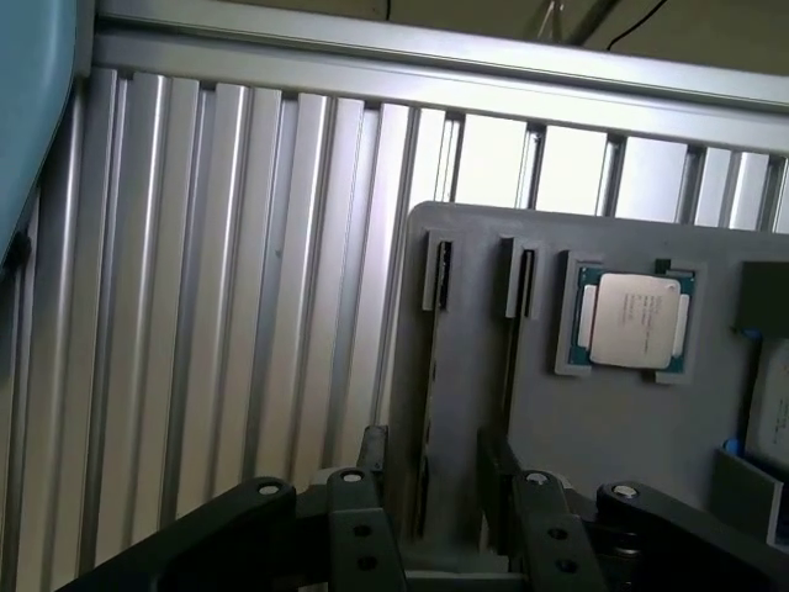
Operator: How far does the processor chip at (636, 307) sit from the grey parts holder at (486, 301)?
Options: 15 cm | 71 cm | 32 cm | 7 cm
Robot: 7 cm
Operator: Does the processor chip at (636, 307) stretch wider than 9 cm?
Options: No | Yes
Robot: No
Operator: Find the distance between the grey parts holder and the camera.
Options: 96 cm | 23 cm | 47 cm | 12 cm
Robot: 23 cm
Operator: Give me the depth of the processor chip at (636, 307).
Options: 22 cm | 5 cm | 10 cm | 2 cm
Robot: 22 cm
